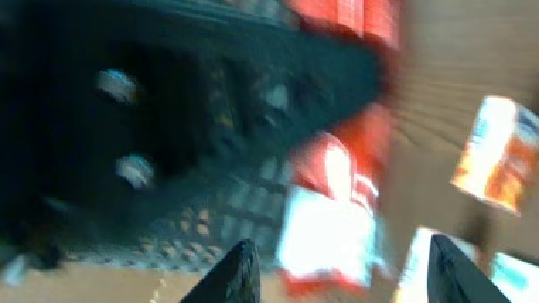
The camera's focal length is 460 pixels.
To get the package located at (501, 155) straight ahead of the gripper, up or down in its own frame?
down
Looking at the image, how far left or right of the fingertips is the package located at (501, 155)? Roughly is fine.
right by 5 inches
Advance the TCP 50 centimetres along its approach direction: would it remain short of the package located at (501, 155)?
no
